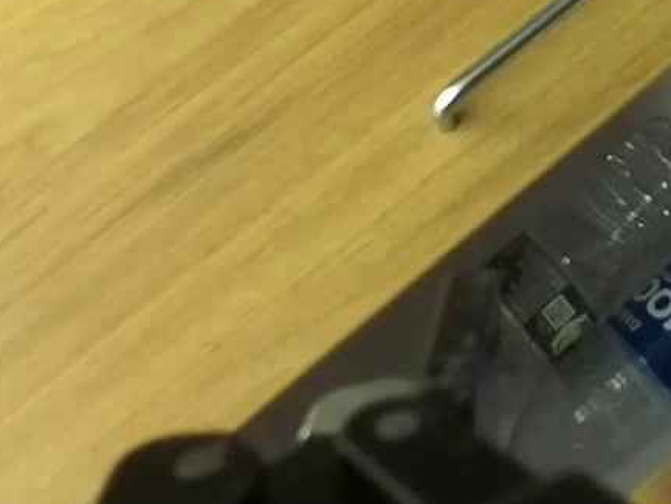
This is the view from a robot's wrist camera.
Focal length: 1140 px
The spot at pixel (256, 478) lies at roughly 4.5 inches from the camera.
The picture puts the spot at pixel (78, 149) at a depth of 17.1 inches.
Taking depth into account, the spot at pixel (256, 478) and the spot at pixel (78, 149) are 13.2 inches apart.
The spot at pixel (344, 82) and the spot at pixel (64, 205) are 4.2 inches apart.
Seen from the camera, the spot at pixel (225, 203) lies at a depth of 16.6 inches.
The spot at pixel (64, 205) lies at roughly 17.0 inches from the camera.
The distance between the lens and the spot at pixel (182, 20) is 17.1 inches.
